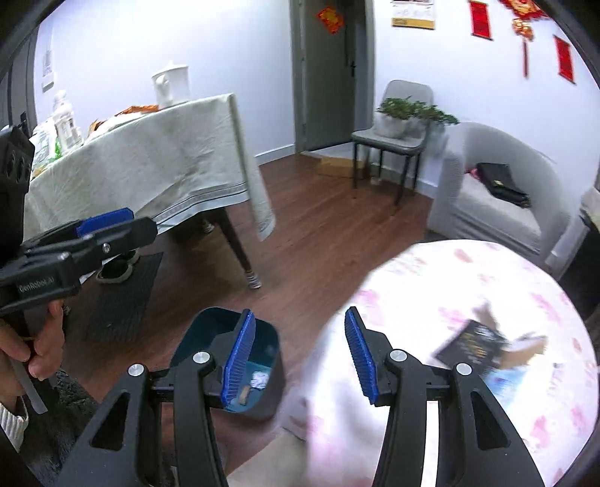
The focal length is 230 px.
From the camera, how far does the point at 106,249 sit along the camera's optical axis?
9.6cm

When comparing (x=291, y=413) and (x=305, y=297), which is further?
(x=305, y=297)

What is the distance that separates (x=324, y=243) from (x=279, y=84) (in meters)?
1.647

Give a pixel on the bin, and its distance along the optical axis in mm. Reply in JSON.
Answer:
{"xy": [210, 330], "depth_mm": 549}

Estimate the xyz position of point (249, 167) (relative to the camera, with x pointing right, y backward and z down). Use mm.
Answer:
(-131, -557, -221)

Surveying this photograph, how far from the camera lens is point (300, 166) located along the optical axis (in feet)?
6.442

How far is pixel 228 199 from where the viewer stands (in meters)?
0.562

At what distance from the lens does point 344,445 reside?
0.424 feet

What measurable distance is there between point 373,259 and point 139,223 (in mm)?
1020

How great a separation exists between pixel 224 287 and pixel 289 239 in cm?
41.7

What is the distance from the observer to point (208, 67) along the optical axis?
1214 millimetres

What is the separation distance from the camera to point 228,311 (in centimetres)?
51.6

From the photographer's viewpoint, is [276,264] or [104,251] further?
[276,264]

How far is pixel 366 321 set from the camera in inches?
8.58

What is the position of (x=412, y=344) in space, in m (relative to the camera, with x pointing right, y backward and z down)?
(0.110, -0.193, 0.090)

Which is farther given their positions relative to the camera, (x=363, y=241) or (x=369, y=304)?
(x=363, y=241)

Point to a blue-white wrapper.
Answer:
(510, 375)

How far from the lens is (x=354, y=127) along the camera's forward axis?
8.537 feet

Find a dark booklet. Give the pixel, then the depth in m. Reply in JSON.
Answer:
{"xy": [473, 345], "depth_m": 0.158}

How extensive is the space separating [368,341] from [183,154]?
1.751 feet
